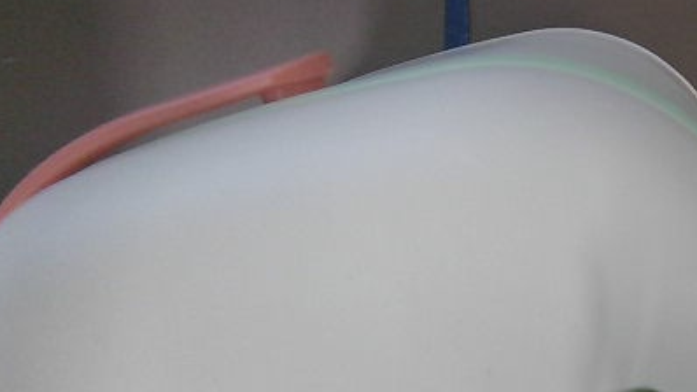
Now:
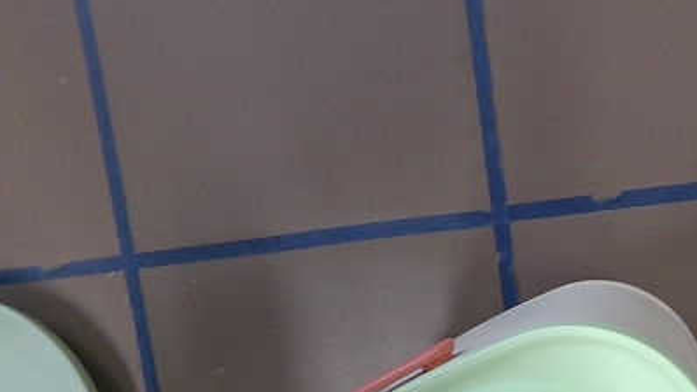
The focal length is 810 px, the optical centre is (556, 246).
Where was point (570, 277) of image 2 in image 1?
[552, 19]
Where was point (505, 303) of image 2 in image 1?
[443, 44]
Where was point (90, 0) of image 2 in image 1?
out of view
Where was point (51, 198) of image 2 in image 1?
out of view
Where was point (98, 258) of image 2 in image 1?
out of view
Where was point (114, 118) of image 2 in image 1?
out of view
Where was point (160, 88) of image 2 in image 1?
out of view
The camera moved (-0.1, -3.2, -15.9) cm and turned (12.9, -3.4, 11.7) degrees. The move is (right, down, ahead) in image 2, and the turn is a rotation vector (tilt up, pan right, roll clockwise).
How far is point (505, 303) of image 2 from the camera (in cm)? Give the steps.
In image 1: (443, 44)
Lens distortion: small
Without the rotation = (443, 44) rotated by (-12.9, 3.4, -11.7) degrees = (475, 251)
Disparity in y = 251 - 303 = -52 px
Pixels from centre = 251 - 246 = 5 px
Depth = (focal length * move down - pixels from centre * move ahead) / disparity = (810 * (-3.2) - 5 * (-15.9)) / (-52) = (-2592 - (-79.5)) / (-52) = -2512.5 / (-52) = 48.3 cm
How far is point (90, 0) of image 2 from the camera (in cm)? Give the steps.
In image 1: out of view, so can't triangulate
Depth: about 49.0 cm
